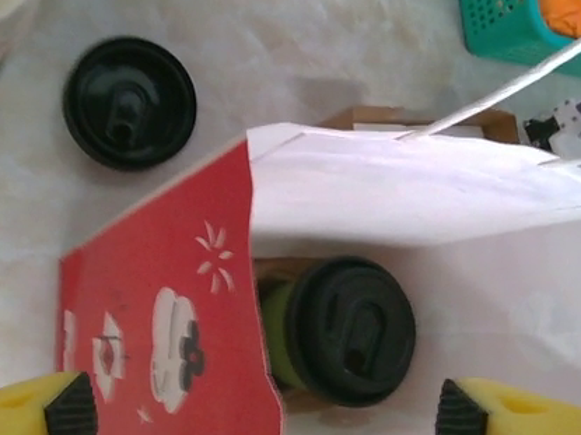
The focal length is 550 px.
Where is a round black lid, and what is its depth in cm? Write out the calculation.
Location: (129, 98)
Edge pixels: (72, 75), (190, 134)
Size in pixels = √((190 - 72)² + (134 - 75)²) = 132 px
Actual size ≈ 8.6 cm
Depth = focal length · actual size / size in pixels = 550 · 8.6 / 132 = 35.8 cm
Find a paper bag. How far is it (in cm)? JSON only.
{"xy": [538, 273], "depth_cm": 28.6}
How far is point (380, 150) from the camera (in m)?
0.180
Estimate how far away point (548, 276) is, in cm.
28.1
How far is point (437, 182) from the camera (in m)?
0.230
